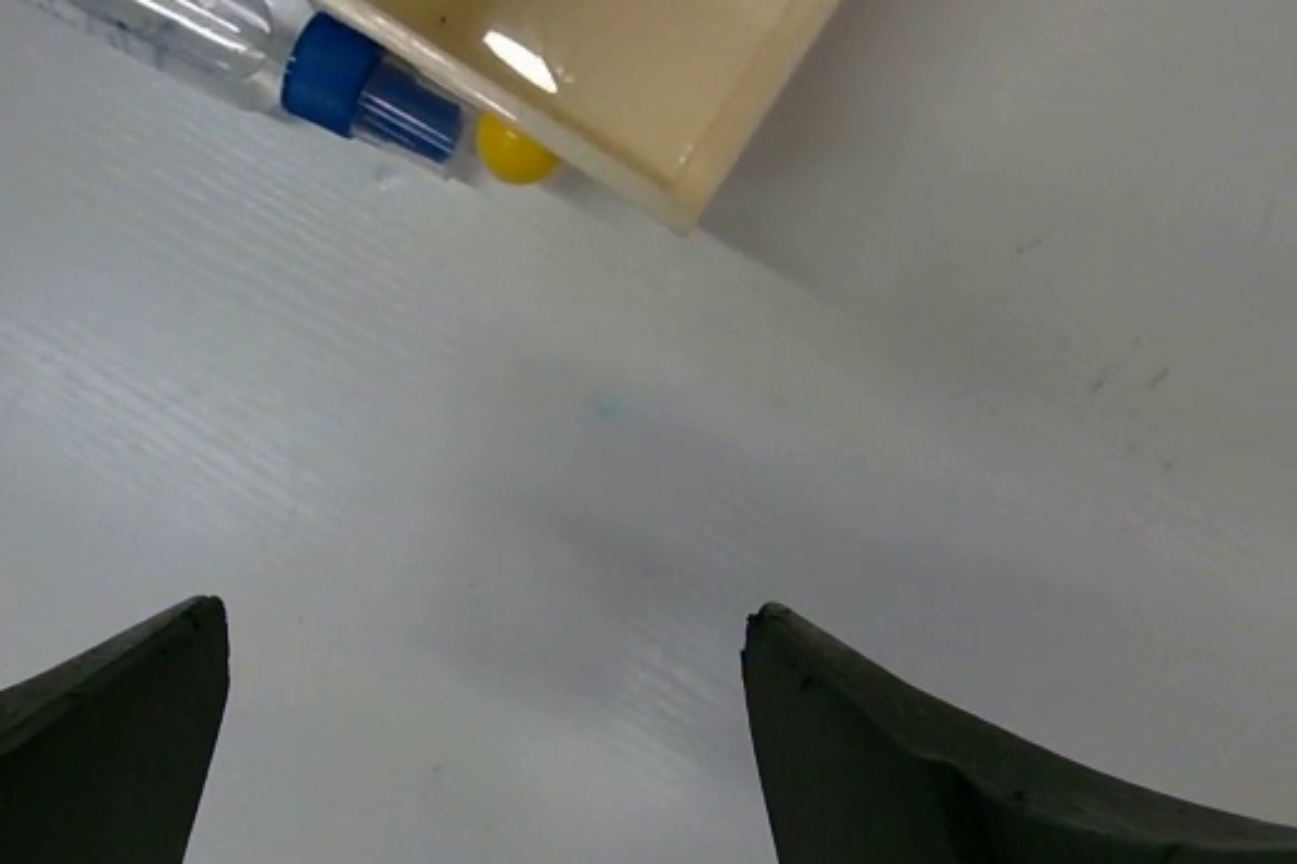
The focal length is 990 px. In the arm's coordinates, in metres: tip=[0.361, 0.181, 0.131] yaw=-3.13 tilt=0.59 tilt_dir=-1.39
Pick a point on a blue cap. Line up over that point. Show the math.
Blue cap: at (339, 83)
Spot straight below the gripper: (548, 448)
Gap right in the image ~ -0.043 m
Gap up in the image ~ 0.086 m
Image right, in the arm's axes = (cos(yaw), sin(yaw)) = (cos(-3.13), sin(-3.13)) = (-1.000, -0.012)
Image up, in the arm's axes = (-sin(yaw), cos(yaw)) = (0.012, -1.000)
Move = gap right * image right + gap up * image up = -0.043 * (-1.000, -0.012) + 0.086 * (0.012, -1.000) = (0.044, -0.085) m
Goal = tip + move = (0.361, 0.181) + (0.044, -0.085) = (0.405, 0.096) m
Length of the move = sqrt(0.044**2 + (-0.085)**2) = 0.096 m
Lined up before moving (within 0.02 m)? 0.096 >= 0.02, so no
